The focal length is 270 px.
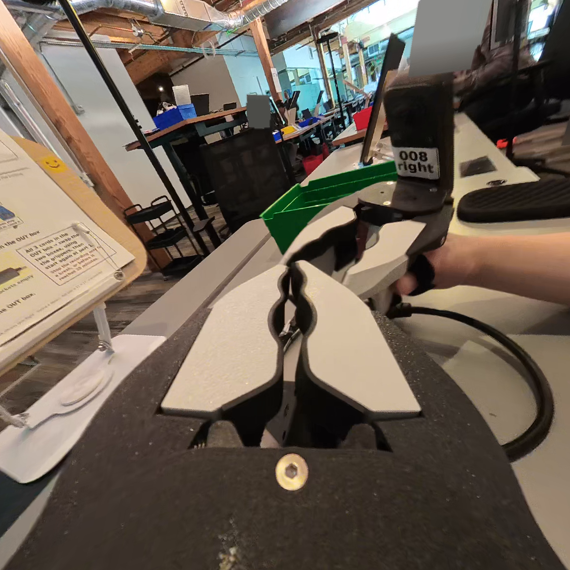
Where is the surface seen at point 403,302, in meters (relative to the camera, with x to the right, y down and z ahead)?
(0.159, 0.023, 0.353)

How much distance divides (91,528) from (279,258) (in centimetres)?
56.1

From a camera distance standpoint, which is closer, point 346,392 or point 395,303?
point 346,392

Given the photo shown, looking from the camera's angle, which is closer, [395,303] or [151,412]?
[151,412]

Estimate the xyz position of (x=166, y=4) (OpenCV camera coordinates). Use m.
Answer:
(-1.604, -3.821, 3.705)

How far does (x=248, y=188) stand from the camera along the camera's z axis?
1.684 meters

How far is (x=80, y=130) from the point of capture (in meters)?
2.487

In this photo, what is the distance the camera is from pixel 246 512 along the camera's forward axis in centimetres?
4.5

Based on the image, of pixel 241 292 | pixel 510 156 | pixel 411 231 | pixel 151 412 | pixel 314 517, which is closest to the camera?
pixel 314 517

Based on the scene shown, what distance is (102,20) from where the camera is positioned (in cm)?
417.4

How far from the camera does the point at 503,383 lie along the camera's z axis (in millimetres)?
226

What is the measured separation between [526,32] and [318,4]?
5.233 meters

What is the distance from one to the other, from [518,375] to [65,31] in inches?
240.33

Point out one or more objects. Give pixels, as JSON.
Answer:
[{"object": "black cord", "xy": [518, 352]}]

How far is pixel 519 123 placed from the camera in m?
1.564

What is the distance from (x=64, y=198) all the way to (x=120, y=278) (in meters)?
0.133

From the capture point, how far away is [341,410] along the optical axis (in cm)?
6.6

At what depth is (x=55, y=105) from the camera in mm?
2331
